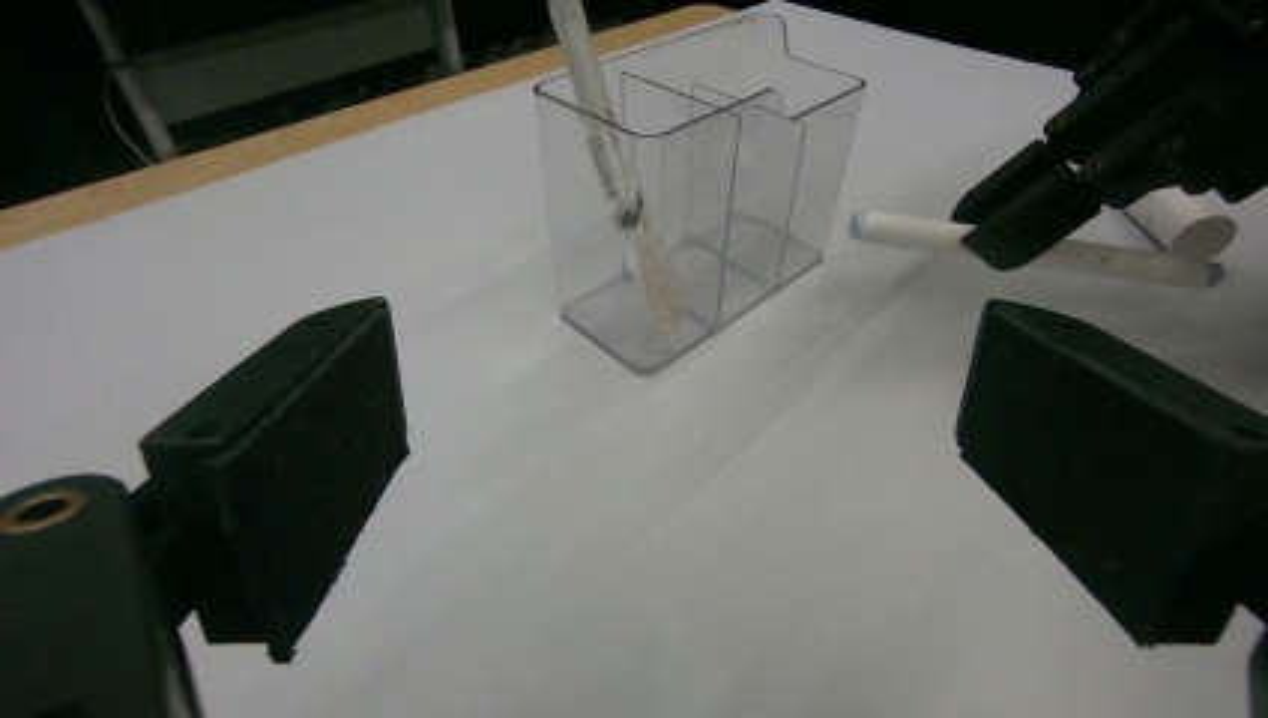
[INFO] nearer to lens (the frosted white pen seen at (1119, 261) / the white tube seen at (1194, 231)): The frosted white pen
